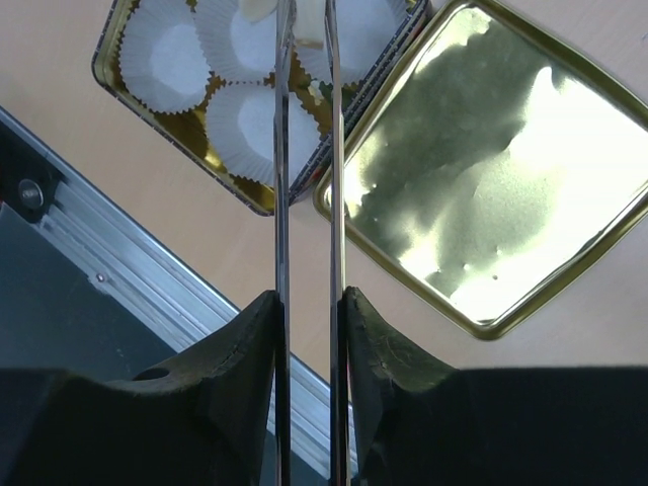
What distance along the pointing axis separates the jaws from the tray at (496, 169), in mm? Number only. 127
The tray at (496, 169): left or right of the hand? right
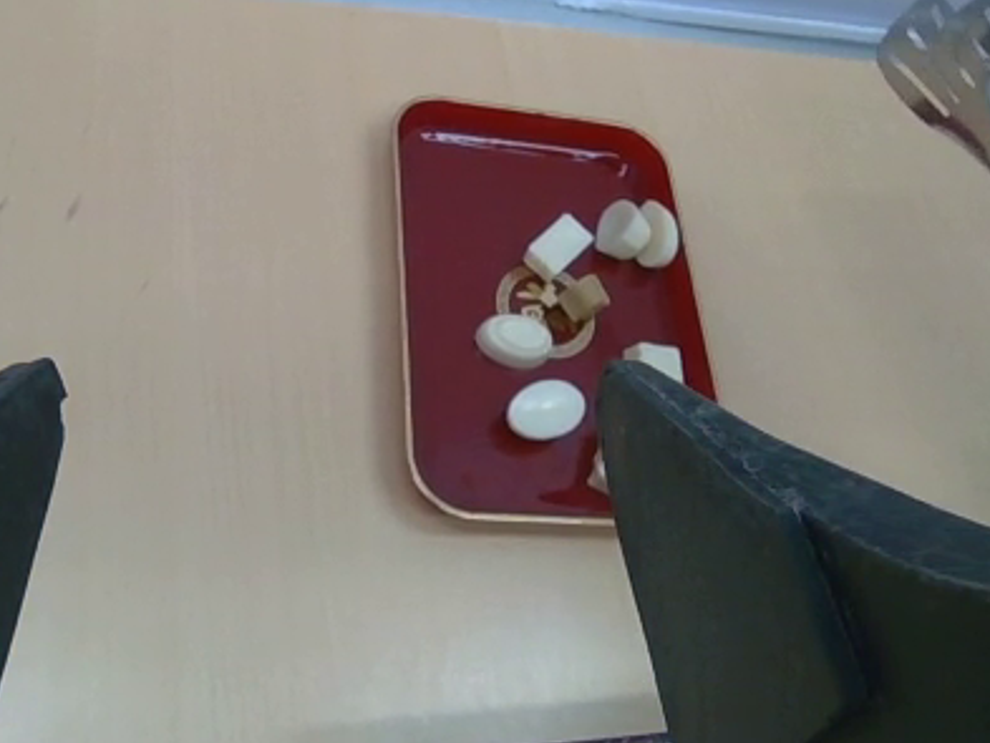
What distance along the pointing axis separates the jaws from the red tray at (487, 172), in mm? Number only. 313
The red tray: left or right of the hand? right
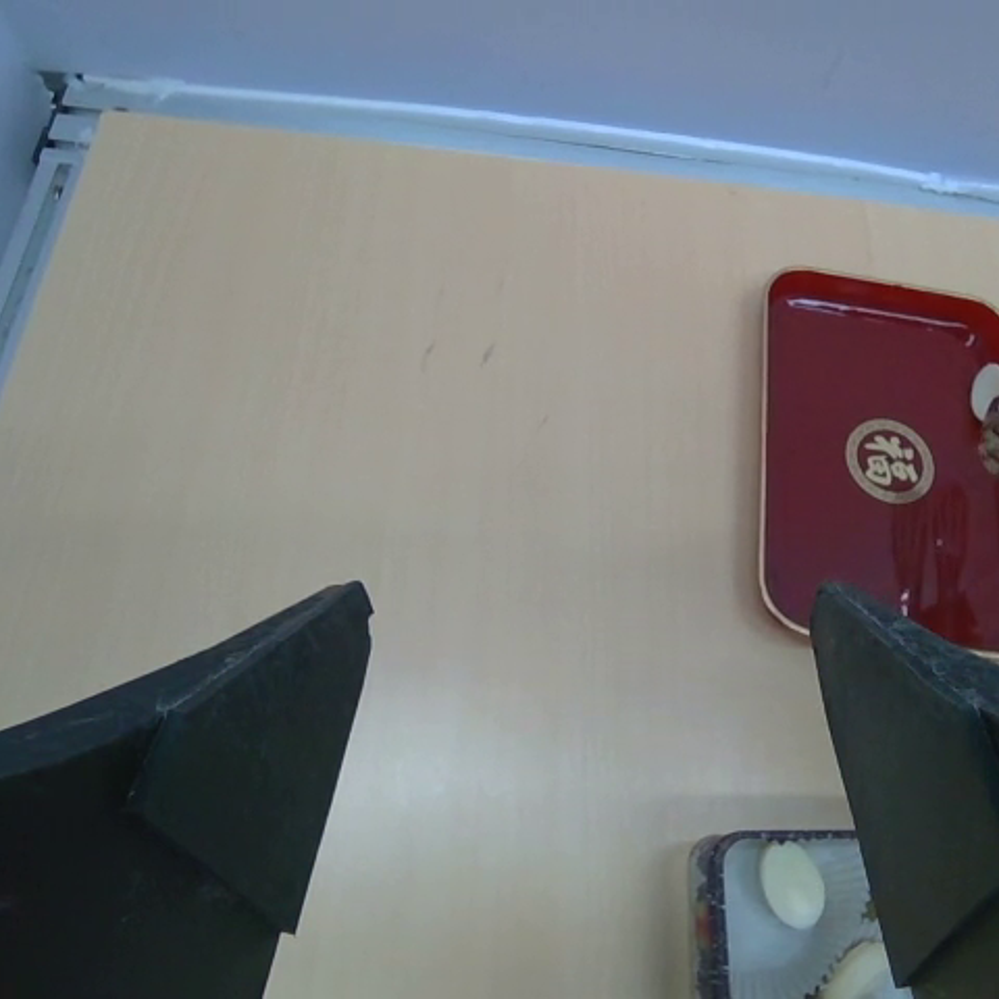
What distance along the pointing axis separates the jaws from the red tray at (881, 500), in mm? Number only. 223
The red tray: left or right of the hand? right
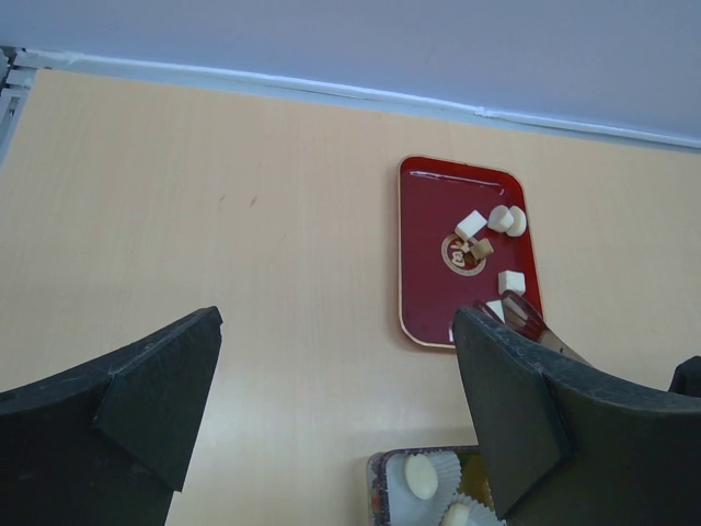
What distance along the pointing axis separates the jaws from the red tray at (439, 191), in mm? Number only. 327
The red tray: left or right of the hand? right
